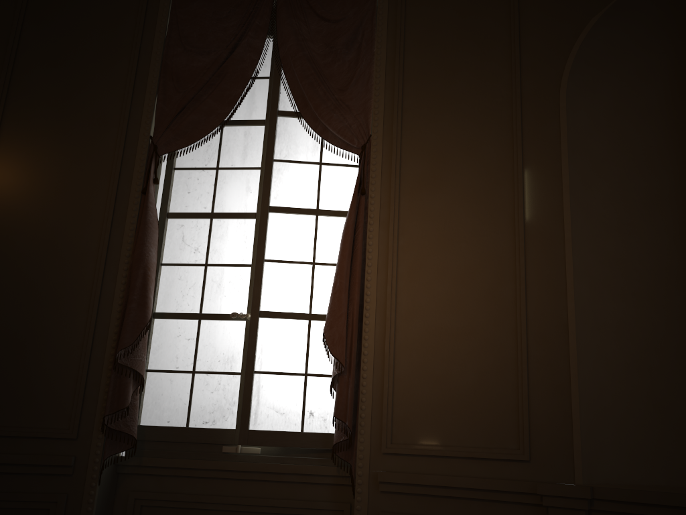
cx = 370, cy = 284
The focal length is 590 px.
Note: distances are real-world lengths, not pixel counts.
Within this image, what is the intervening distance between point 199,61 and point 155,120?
45 centimetres

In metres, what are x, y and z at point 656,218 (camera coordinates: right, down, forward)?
(1.39, -0.32, 2.88)

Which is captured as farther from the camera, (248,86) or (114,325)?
(248,86)

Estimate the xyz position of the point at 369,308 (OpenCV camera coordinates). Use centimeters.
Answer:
(-1, 12, 306)

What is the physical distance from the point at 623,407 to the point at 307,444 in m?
1.56

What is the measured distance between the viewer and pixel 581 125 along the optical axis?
2931 mm

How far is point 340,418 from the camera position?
9.53ft

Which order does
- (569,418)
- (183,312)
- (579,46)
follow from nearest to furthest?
(569,418)
(579,46)
(183,312)

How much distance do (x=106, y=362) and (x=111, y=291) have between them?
39cm

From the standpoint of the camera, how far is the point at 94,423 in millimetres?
3050

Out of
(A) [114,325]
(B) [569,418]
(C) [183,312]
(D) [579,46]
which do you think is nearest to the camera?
(B) [569,418]

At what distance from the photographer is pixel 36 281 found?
10.4 ft

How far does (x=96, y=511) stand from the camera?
3056mm

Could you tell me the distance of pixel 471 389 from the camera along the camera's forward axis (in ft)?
9.06

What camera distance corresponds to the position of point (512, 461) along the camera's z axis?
2594 mm

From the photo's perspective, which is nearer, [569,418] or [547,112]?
[569,418]

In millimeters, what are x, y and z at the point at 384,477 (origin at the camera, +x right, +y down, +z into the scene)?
(67, 896, 2774)

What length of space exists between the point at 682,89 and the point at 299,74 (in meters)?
2.06

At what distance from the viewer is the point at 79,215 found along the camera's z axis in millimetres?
3298

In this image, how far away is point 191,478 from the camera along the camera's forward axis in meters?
3.21

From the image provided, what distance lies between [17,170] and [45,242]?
44 cm

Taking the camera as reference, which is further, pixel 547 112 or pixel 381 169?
pixel 381 169

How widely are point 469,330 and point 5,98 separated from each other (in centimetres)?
286
